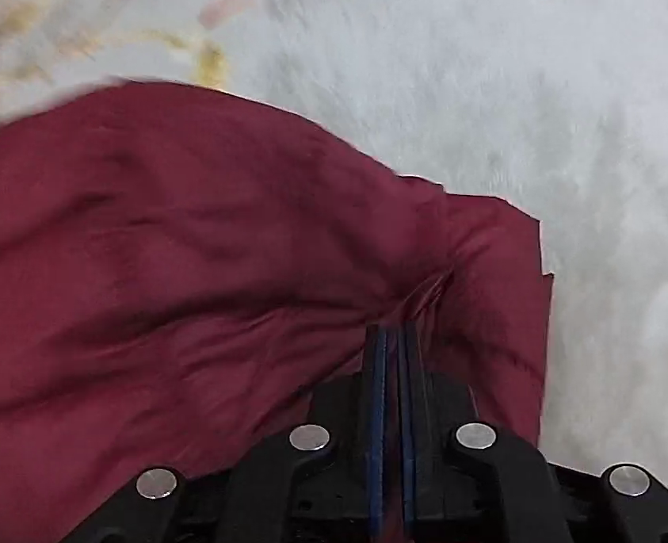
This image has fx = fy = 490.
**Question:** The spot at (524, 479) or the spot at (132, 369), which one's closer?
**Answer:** spot at (524, 479)

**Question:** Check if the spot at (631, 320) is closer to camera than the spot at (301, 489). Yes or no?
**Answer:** no

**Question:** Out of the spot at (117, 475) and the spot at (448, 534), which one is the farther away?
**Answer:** spot at (117, 475)

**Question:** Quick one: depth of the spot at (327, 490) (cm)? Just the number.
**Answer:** 7.2

